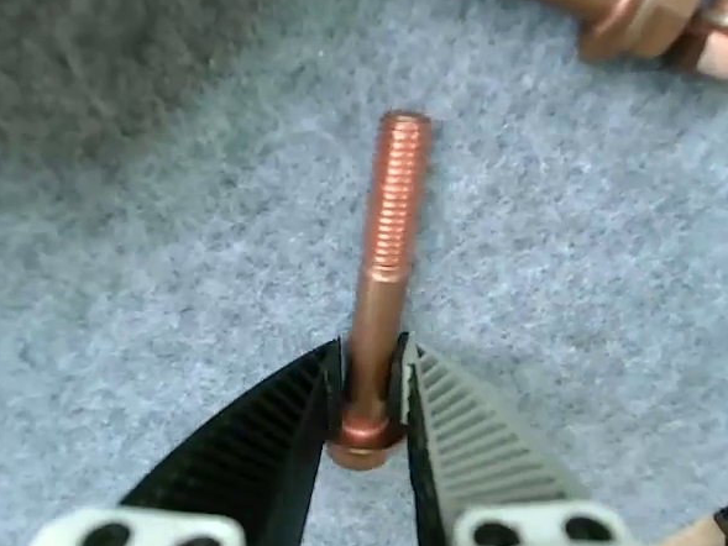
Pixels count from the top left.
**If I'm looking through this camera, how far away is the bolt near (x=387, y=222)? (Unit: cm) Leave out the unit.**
9.9

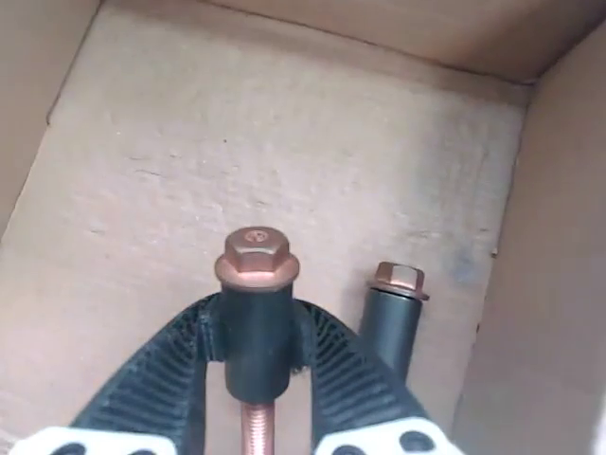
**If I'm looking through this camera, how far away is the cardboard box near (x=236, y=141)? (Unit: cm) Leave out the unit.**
19.7

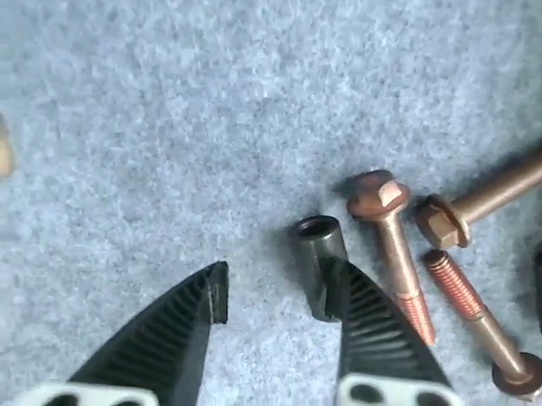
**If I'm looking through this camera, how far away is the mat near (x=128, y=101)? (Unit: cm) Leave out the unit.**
12.7

